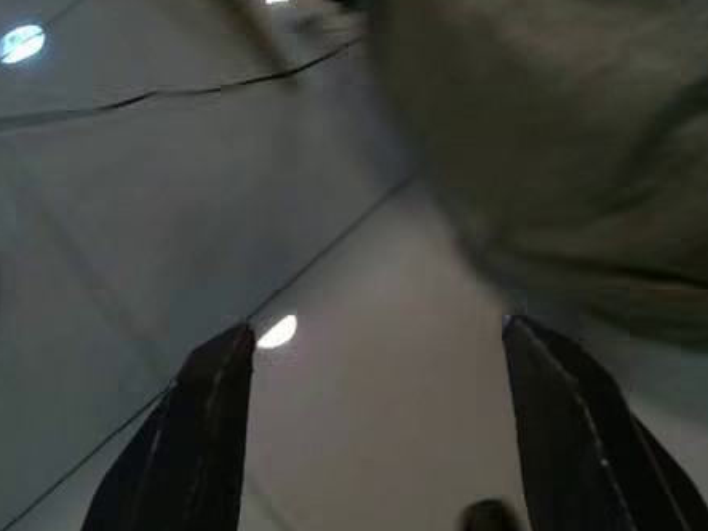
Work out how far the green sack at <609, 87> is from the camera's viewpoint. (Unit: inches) Roughly 18.3 inches
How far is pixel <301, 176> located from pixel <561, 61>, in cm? Roughly 45.0 centimetres
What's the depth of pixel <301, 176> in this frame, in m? Roughly 0.869 metres
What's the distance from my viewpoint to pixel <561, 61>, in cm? Roughly 47.6 centimetres
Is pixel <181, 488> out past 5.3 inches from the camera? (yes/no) No
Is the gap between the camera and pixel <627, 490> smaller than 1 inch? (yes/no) No
